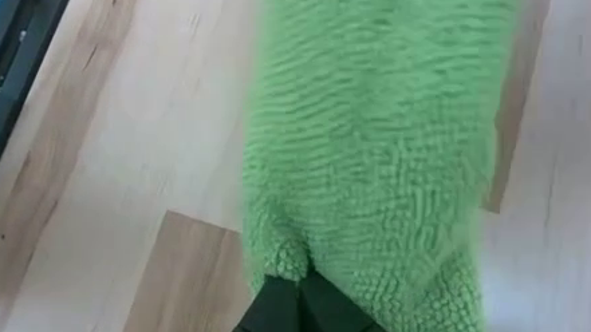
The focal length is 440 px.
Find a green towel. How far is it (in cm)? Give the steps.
Location: (383, 50)
Edges: (246, 150), (492, 169)
Span in pixels = sqrt((492 - 246)^2 + (169 - 150)^2) = 247 px
Actual span ≈ 5.8 cm
Distance from the camera = focal length * actual span / span in pixels = 440 * 5.8 / 247 = 10.3 cm
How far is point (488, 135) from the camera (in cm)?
9.9
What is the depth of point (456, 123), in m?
0.097
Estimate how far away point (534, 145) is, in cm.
12.0
